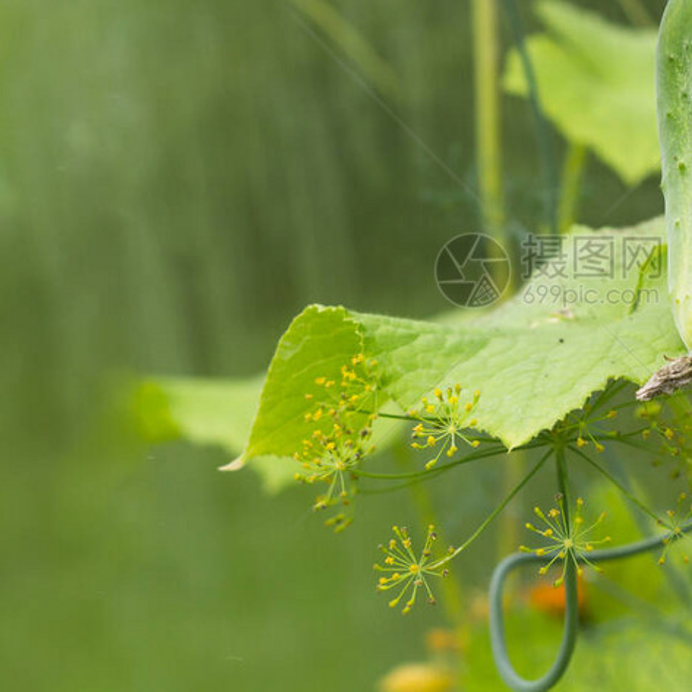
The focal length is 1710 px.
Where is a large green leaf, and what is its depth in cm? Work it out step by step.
Position in the image: (489, 348)
Edges: (261, 401), (669, 309)
Apparent span = sqrt((669 - 261)^2 + (401 - 309)^2) = 418 px
True span: about 10.3 cm
Distance from the camera = focal length * true span / apparent span = 1710 * 10.3 / 418 = 42.1 cm
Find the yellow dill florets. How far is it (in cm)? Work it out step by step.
Position in the image: (338, 430)
Edges: (328, 521), (356, 354)
Apparent span = sqrt((356 - 328)^2 + (521 - 354)^2) = 169 px
True span: about 4.1 cm
Distance from the camera = focal length * true span / apparent span = 1710 * 4.1 / 169 = 41.5 cm
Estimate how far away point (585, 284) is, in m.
0.49
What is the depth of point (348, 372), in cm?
41.3
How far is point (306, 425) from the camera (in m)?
0.42
